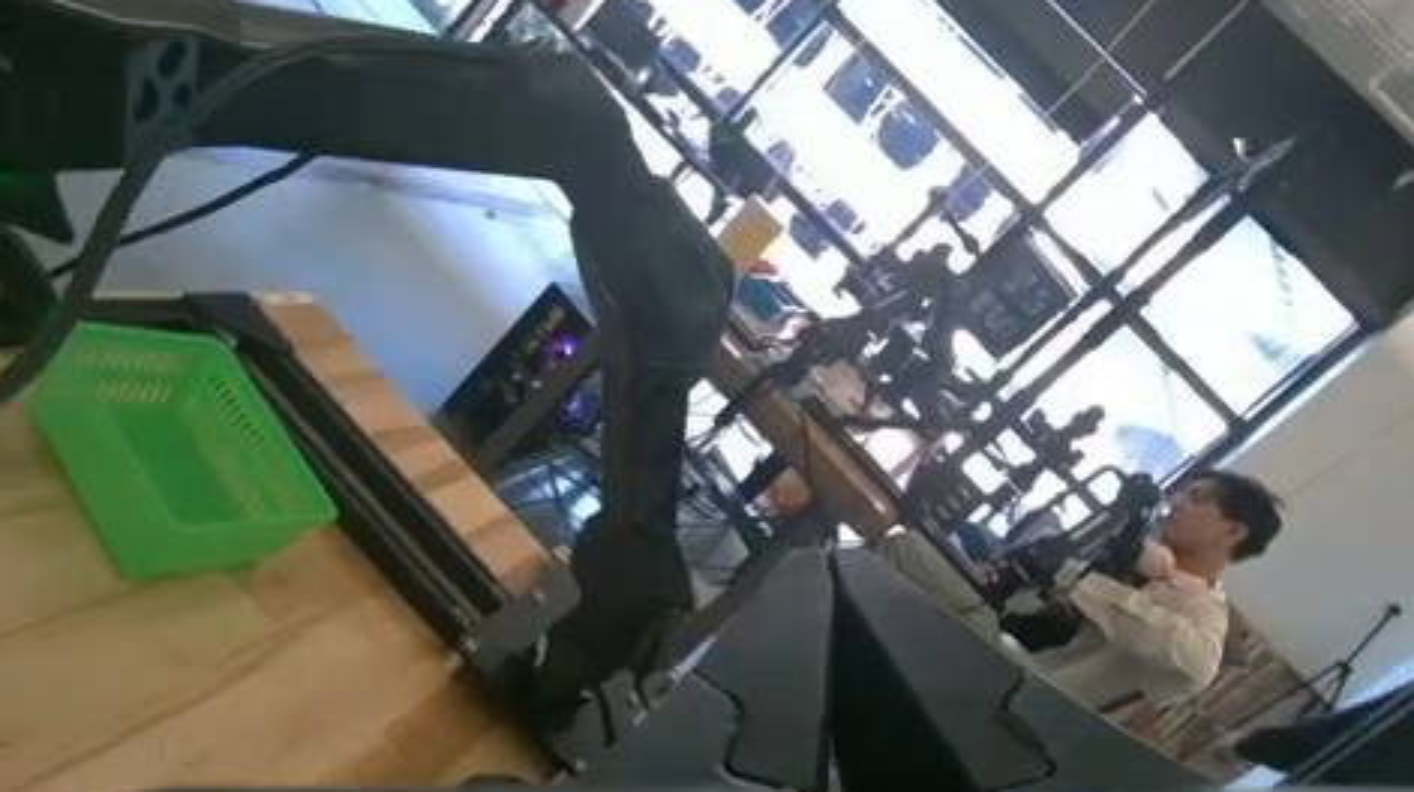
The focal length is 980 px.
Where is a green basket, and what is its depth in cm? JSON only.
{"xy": [187, 472], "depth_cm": 59.7}
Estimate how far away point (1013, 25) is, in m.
3.980
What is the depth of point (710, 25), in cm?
408.1
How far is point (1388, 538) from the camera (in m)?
3.921
